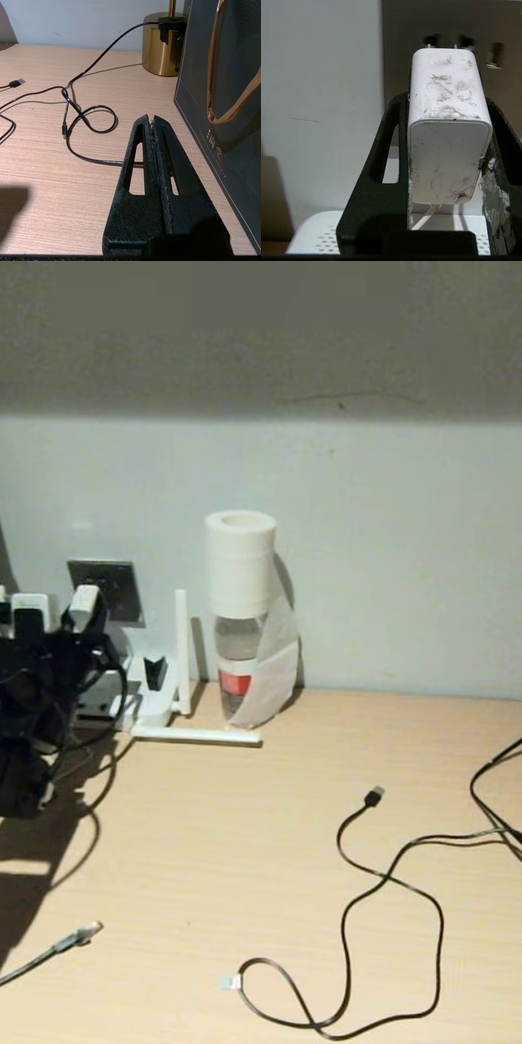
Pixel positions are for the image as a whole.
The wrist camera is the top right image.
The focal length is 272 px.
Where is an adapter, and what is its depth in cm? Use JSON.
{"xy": [446, 127], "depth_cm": 9.2}
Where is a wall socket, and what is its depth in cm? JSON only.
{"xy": [518, 65], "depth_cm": 15.0}
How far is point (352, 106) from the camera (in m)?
0.18
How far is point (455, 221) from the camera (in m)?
0.21
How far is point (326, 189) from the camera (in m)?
0.21
